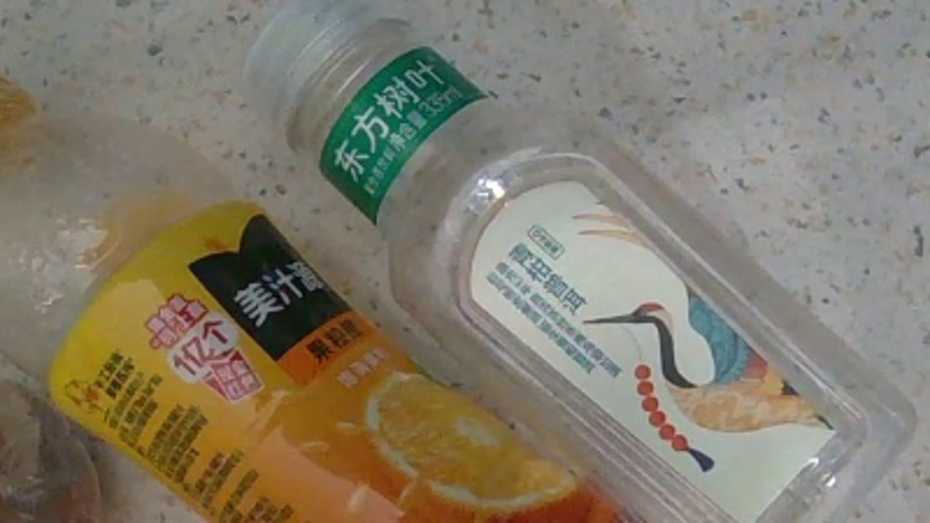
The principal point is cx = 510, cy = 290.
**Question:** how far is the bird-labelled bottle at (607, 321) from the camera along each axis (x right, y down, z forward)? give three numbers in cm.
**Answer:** (1.9, 0.6, 17.8)

